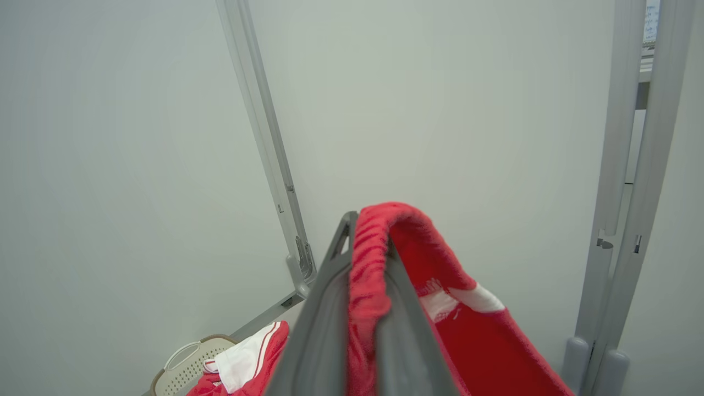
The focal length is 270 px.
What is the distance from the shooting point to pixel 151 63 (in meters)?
0.73

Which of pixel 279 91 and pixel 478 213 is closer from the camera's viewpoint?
pixel 478 213

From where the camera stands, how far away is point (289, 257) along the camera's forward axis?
3.795ft

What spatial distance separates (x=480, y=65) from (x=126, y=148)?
88.2cm

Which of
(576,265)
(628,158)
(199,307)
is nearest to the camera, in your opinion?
(628,158)

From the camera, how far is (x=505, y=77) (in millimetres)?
488

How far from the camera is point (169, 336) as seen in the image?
0.85 m

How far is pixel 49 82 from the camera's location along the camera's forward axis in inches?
22.81

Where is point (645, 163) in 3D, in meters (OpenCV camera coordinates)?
(0.454, -0.052, 0.400)

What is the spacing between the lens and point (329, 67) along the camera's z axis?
758 mm

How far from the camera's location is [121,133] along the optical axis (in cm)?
70.0

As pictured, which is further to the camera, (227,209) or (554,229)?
(227,209)

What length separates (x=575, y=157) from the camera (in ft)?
1.50

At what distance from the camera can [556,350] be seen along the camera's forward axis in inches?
22.75

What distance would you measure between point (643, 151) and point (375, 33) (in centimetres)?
55.4

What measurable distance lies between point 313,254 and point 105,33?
93.7 cm

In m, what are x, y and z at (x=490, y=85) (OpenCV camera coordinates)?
(0.263, -0.212, 0.510)

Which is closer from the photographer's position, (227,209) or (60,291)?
(60,291)

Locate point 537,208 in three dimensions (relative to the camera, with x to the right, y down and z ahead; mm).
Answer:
(361, 23, 523)

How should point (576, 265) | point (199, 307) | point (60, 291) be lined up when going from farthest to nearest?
point (199, 307), point (60, 291), point (576, 265)

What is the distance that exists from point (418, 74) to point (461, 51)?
3.94 inches

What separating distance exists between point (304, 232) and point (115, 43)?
0.83m

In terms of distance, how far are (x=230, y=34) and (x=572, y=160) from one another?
921mm
